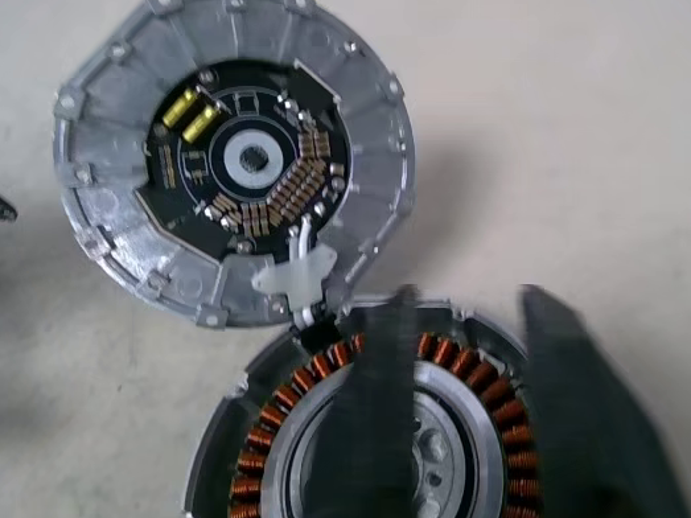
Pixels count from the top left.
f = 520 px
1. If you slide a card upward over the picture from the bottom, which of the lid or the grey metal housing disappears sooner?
the lid
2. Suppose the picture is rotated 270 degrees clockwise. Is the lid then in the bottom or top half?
bottom
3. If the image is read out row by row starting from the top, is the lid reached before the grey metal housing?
no
